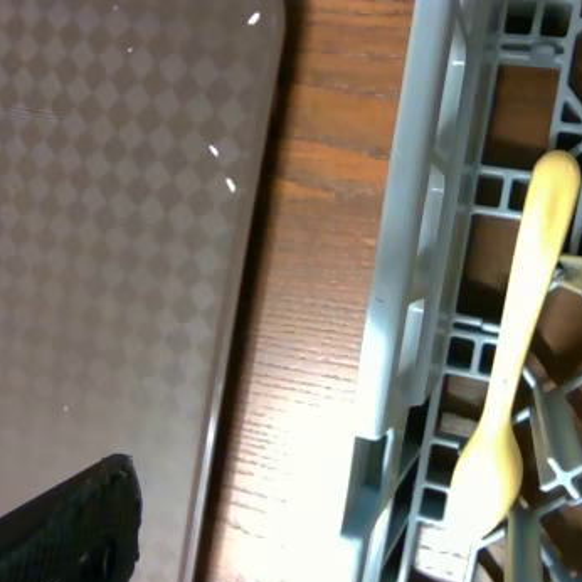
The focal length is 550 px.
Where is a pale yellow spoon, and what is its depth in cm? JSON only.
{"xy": [485, 485], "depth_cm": 21.0}
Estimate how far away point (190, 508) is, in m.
0.28
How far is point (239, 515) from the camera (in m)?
0.28
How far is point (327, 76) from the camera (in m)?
0.24
